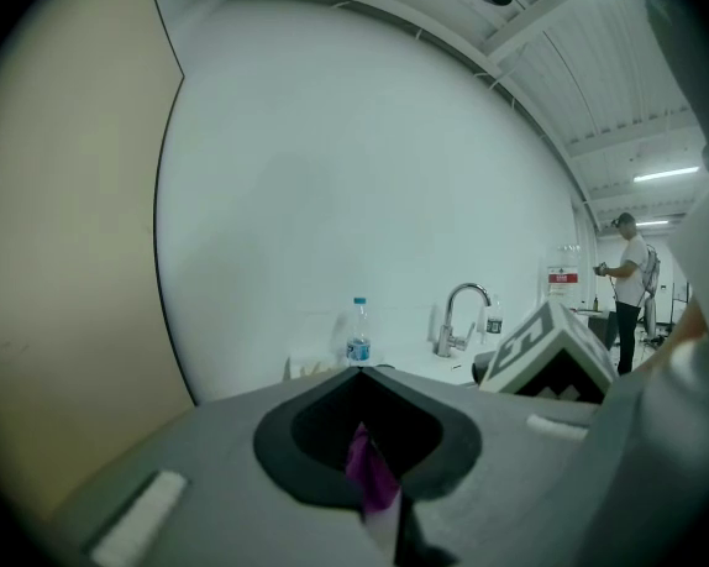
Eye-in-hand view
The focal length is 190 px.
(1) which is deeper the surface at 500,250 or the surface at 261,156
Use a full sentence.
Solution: Comparing how far the surface at 500,250 and the surface at 261,156 are from the camera, the farther is the surface at 500,250.
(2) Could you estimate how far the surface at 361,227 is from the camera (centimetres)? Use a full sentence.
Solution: Along the camera's viewing axis, the surface at 361,227 is 55.3 centimetres out.
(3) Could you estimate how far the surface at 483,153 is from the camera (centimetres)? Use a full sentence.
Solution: Measured from the camera, the surface at 483,153 is 77.2 centimetres away.
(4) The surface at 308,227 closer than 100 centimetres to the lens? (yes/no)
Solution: yes
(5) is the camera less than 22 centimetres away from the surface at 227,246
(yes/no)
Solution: no
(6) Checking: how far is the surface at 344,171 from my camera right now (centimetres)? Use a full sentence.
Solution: The surface at 344,171 sits 52.6 centimetres from the camera.
